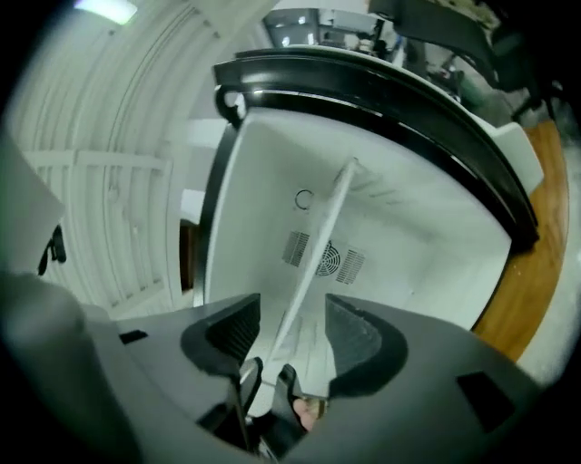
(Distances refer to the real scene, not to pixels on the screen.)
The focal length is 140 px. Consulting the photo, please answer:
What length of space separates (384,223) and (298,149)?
30.3 centimetres

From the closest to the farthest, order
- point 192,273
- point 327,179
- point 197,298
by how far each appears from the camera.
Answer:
point 197,298 < point 327,179 < point 192,273

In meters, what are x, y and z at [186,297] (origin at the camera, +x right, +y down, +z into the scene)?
(-1.989, 1.300, 2.180)

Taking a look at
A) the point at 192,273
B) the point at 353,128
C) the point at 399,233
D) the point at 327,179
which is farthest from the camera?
the point at 192,273

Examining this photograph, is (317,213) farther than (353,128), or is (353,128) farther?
(317,213)

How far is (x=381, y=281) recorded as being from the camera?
0.35 m

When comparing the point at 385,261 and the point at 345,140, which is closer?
the point at 345,140

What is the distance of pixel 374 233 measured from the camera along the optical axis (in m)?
0.34

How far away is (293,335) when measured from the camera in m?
0.31

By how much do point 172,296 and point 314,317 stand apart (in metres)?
2.62

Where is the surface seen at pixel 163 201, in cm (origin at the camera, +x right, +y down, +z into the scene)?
(-152.2, -37.0, 132.5)

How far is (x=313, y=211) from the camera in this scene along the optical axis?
365 millimetres

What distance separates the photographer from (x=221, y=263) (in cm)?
19.3

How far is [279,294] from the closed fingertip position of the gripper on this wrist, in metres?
0.33

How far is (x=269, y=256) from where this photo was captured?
0.40 meters

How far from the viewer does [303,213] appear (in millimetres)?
370

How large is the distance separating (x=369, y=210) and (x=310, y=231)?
167 millimetres

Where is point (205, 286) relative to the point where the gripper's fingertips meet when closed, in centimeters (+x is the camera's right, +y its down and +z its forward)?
(-11.3, 2.8, 6.9)

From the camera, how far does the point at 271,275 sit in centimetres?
41.1

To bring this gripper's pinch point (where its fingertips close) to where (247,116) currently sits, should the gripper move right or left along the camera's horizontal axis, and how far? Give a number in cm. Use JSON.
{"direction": "left", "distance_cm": 4.1}

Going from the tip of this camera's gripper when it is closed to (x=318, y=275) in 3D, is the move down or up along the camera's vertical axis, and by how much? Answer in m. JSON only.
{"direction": "down", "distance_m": 0.075}

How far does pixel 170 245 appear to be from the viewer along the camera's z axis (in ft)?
5.16

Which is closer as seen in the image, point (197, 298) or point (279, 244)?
point (197, 298)

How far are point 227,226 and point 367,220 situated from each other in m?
0.33

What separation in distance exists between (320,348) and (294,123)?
1.545ft

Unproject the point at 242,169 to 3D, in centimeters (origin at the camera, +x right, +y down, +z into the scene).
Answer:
(-6.0, -8.2, 16.8)
